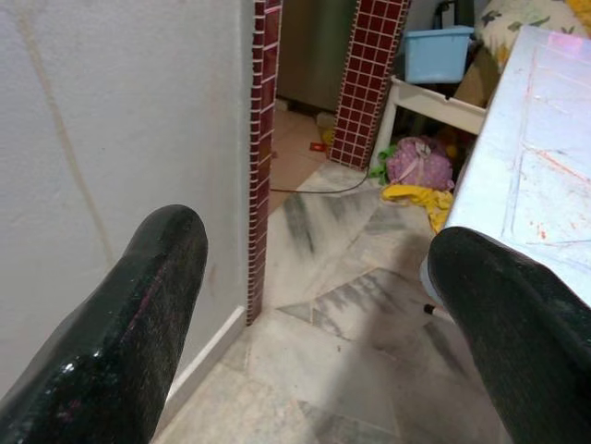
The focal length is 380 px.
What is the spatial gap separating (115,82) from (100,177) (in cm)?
10.3

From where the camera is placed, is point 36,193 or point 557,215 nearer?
point 557,215

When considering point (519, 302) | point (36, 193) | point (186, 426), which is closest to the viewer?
point (519, 302)

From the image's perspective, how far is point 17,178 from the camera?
0.333 m

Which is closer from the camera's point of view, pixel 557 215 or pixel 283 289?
pixel 557 215

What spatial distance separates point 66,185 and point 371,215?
1128 mm

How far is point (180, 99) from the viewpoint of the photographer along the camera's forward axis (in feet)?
1.570

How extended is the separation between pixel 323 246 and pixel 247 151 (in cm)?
63.6

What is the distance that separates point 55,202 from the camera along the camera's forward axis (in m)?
0.375

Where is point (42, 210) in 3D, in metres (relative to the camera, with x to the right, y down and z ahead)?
(-0.254, -0.014, 0.365)

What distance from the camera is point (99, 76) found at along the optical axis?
36.5 centimetres

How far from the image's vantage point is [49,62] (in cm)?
31.9

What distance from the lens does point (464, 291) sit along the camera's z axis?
0.088 meters

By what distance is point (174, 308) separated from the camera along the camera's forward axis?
7.8 centimetres

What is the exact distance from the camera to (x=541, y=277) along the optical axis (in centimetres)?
7.2

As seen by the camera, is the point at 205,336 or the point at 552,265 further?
the point at 205,336

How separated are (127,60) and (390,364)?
0.868 metres

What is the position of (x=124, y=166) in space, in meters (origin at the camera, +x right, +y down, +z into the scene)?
(-0.206, -0.067, 0.436)

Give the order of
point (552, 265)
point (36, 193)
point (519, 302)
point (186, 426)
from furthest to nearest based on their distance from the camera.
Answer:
point (186, 426), point (36, 193), point (552, 265), point (519, 302)

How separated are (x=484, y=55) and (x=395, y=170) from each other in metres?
0.494

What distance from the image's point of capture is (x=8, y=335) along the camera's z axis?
38.6 centimetres

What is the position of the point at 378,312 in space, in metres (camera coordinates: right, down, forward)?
(0.222, 0.250, 1.064)

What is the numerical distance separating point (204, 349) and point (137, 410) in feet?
2.747
